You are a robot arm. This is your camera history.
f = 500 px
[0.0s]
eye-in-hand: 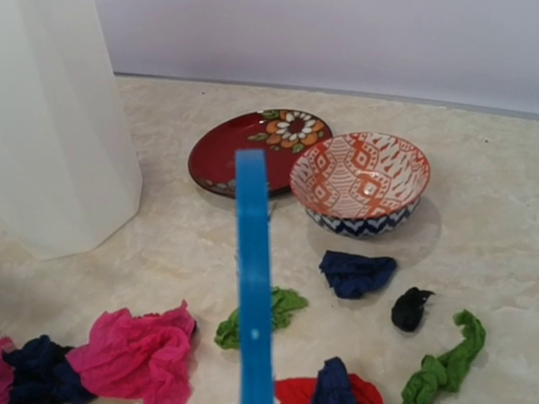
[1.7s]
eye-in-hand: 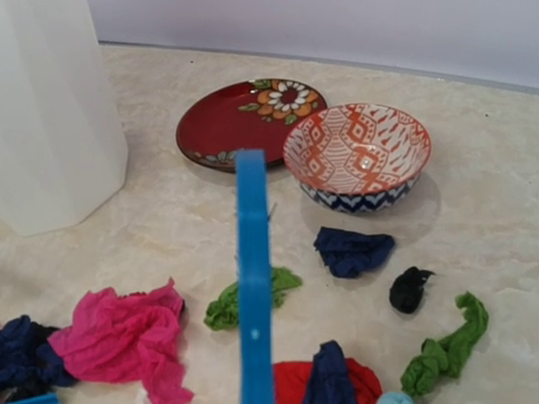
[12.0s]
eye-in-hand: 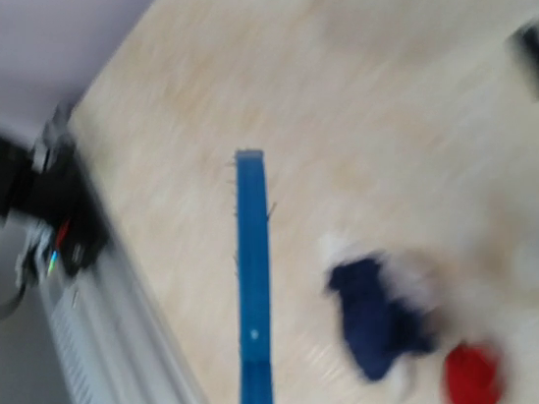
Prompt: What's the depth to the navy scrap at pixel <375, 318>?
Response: 24.4 cm

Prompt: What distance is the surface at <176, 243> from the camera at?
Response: 41.3 cm

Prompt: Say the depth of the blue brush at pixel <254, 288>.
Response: 12.4 cm

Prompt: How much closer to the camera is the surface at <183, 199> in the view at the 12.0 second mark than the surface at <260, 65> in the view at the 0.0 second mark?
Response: 28.2 cm

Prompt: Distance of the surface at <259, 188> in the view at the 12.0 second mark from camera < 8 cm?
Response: No

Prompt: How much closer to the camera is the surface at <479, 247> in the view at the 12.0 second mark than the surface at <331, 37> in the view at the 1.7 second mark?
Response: 36.7 cm

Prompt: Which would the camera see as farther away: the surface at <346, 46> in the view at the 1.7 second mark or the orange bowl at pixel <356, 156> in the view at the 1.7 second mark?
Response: The surface at <346, 46> in the view at the 1.7 second mark

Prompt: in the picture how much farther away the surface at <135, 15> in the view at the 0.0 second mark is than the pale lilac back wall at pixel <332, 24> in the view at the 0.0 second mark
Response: 14.7 cm

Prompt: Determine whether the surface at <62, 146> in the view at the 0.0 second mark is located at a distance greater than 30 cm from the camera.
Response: Yes

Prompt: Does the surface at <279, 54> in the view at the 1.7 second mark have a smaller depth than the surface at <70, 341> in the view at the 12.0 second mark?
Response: No

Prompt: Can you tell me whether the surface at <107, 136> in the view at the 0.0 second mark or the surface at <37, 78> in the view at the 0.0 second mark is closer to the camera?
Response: The surface at <37, 78> in the view at the 0.0 second mark

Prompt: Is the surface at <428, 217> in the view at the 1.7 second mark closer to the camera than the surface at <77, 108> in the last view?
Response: Yes

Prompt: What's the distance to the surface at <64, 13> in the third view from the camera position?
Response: 62.4 cm

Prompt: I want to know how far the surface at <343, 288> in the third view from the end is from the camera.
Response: 37.9 cm

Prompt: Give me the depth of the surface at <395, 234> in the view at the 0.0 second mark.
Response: 43.4 cm

